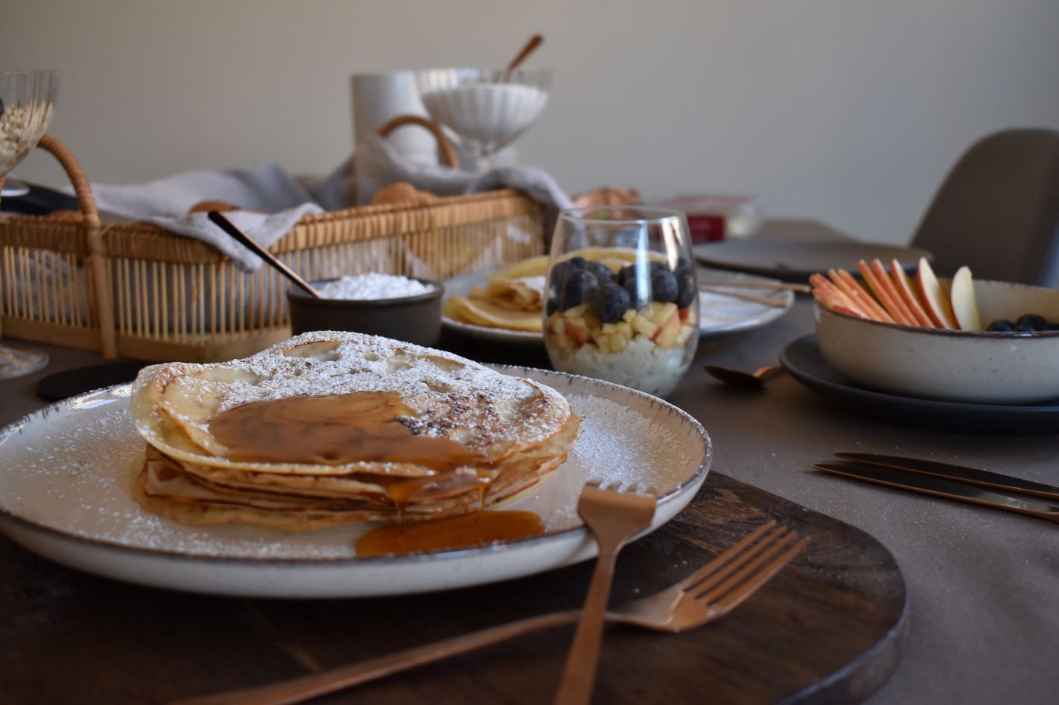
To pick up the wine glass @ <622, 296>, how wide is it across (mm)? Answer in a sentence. To grasp the wine glass @ <622, 296>, the gripper must open about 99mm.
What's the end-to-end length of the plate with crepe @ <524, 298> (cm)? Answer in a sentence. The span of the plate with crepe @ <524, 298> along its longest direction is 26.0cm.
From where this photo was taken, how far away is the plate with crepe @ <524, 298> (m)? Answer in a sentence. The estimated depth of the plate with crepe @ <524, 298> from the camera is 1.020m.
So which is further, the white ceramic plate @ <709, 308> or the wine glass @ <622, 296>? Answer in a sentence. Comparing how far the white ceramic plate @ <709, 308> and the wine glass @ <622, 296> are from the camera, the farther is the white ceramic plate.
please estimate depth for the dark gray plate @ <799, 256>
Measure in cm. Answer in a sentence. In this image, the depth of the dark gray plate @ <799, 256> is roughly 133.4cm.
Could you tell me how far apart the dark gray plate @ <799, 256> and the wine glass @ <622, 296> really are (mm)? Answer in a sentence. Taking depth into account, the dark gray plate @ <799, 256> and the wine glass @ <622, 296> are 508mm apart.
